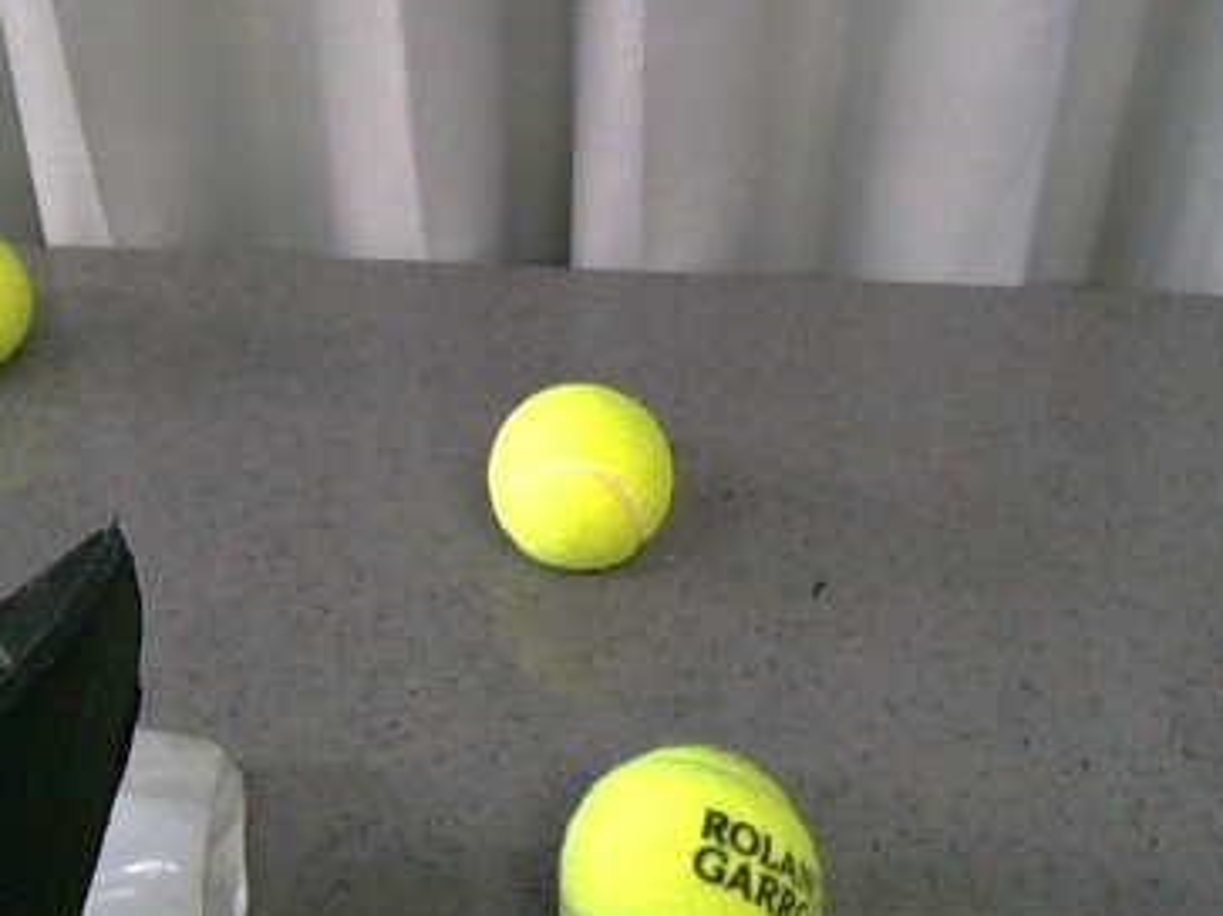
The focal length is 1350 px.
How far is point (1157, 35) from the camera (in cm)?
65.2
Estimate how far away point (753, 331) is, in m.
0.64
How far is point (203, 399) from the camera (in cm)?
59.2
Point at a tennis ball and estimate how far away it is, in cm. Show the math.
Pixel: (688, 867)
Edges: (560, 889), (820, 889)
Size in pixels = 820 - 560 = 260 px
Actual size ≈ 6.5 cm
Distance = focal length × actual size / size in pixels = 1350 × 6.5 / 260 = 33.8 cm
